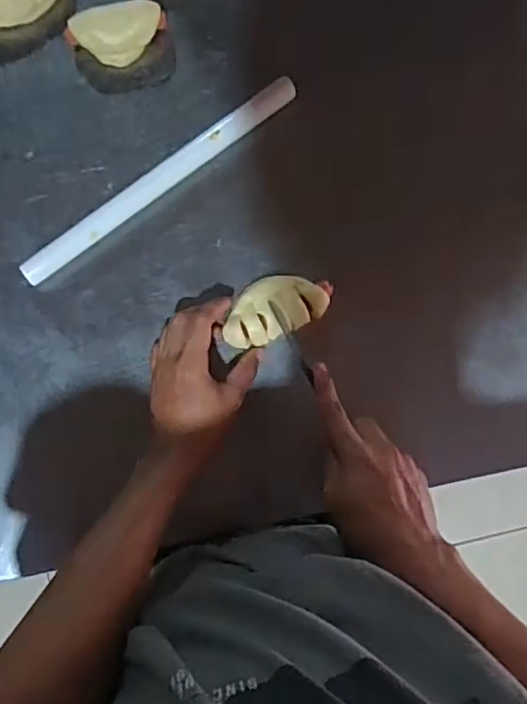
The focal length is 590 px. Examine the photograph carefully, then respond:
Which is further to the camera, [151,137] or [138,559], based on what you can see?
[151,137]

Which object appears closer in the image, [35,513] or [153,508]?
[153,508]

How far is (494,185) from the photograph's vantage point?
55.9 cm

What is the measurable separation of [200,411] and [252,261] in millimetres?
162

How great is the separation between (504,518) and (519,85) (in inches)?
42.34

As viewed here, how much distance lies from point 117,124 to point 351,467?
0.39m

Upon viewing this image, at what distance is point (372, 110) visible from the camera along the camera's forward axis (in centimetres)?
58.0

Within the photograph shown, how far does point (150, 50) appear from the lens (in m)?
0.58

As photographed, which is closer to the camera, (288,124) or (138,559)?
(138,559)

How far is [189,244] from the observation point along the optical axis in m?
0.55

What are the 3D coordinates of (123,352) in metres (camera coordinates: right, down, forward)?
(-0.128, 0.001, 0.534)

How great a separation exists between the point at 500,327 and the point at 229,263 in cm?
25.3

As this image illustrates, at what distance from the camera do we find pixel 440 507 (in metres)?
1.42

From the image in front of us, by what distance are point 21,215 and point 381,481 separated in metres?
0.40

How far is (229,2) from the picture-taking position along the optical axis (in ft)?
1.91

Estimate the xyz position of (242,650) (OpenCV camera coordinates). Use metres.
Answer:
(-0.012, 0.168, 0.325)

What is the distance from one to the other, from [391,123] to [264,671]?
0.48 meters

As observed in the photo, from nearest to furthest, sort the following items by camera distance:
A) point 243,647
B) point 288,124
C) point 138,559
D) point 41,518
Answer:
point 243,647 < point 138,559 < point 41,518 < point 288,124

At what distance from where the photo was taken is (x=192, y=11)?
58.6 cm

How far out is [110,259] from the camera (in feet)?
1.78

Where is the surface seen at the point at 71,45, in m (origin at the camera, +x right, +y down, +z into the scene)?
(-0.184, -0.291, 0.578)

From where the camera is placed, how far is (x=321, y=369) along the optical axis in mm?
491

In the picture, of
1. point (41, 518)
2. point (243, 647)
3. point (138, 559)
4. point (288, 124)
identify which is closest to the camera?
point (243, 647)
